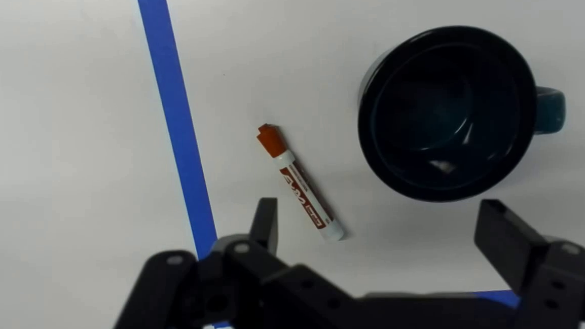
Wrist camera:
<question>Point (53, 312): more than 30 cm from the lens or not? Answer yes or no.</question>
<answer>Yes</answer>
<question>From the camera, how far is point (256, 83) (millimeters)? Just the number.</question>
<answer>310</answer>
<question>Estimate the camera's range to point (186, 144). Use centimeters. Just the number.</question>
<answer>33.3</answer>
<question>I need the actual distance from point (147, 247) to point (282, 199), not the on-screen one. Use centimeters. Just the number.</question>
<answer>14.6</answer>
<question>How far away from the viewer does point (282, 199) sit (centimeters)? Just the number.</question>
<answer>33.8</answer>
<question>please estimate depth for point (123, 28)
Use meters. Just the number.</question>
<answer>0.311</answer>
